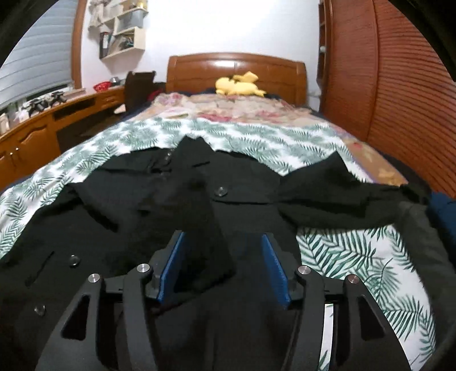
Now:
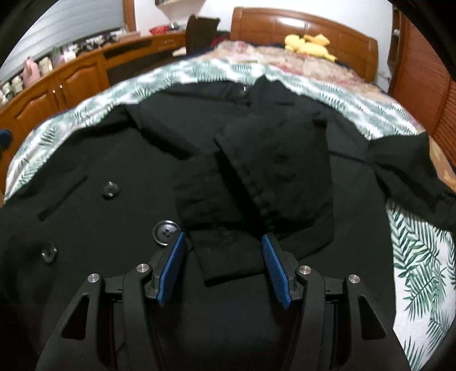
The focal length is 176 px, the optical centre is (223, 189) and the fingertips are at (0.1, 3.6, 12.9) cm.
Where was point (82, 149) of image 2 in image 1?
[45, 227]
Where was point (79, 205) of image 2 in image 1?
[54, 273]
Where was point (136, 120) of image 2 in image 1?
[82, 198]
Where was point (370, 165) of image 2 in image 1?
[275, 204]
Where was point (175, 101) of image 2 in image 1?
[111, 179]
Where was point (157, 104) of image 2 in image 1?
[97, 183]
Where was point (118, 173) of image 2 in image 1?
[76, 246]
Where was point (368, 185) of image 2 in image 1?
[273, 222]
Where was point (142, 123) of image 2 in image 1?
[87, 202]
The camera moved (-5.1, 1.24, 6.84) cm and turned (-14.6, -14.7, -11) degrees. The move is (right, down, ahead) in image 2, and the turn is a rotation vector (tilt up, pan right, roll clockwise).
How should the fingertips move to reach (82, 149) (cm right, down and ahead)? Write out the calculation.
Match in image 1: (45, 227)
Lens distortion: too large to triangulate
Estimated depth ≈ 19.7 cm
Right of the camera ≈ -21.3 cm
Down from the camera ≈ -6.0 cm
From the fingertips = (right, down, depth) − fingertips = (-21.3, -6.0, 19.7) − (0.1, 3.6, 12.9) = (-21.4, -9.6, 6.8) cm
Between the fingers? no
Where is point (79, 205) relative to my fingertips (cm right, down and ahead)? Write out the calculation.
Match in image 1: (54, 273)
Lens distortion: too large to triangulate
Estimated depth ≈ 14.1 cm
Right of the camera ≈ -15.4 cm
Down from the camera ≈ 1.7 cm
From the fingertips = (right, down, depth) − fingertips = (-15.4, 1.7, 14.1) − (0.1, 3.6, 12.9) = (-15.5, -1.9, 1.2) cm
Between the fingers? no
